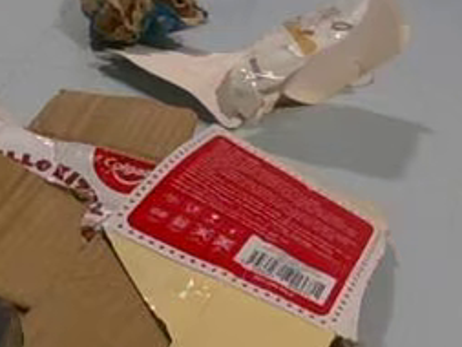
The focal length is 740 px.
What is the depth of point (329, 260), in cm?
25.6
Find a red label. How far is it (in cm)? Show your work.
Pixel: (227, 207)
Opposite edges: (164, 174), (347, 277)
Size in the image = √((347 − 164)² + (277 − 174)²) = 210 px
True size ≈ 7.4 cm
Distance = focal length × true size / size in the image = 740 × 7.4 / 210 = 26.1 cm
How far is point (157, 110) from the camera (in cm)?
30.6
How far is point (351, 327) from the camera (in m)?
0.229
